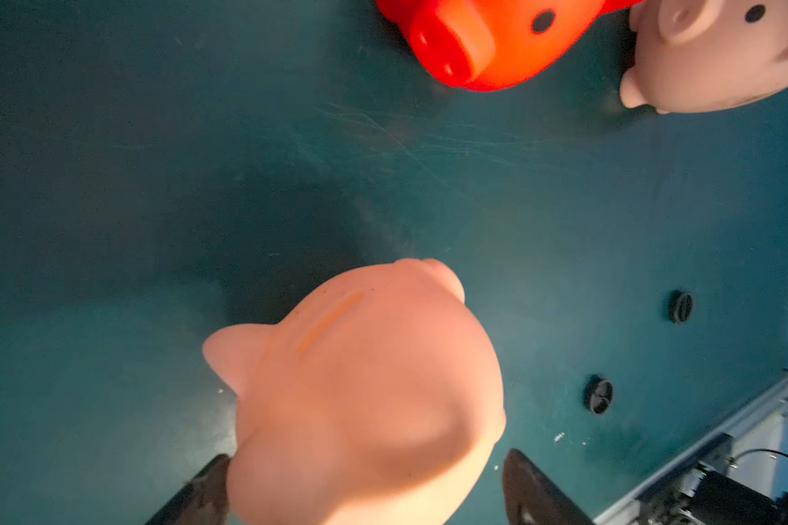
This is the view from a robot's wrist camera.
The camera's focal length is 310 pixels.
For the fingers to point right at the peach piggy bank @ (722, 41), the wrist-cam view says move up.
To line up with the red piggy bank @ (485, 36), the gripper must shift right.
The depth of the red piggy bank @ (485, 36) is 12.1 centimetres.
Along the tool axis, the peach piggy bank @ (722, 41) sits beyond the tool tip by 16.1 centimetres.
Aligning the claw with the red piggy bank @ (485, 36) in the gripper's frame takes 4.7 centimetres right and 11.2 centimetres up.
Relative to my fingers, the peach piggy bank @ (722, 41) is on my right.
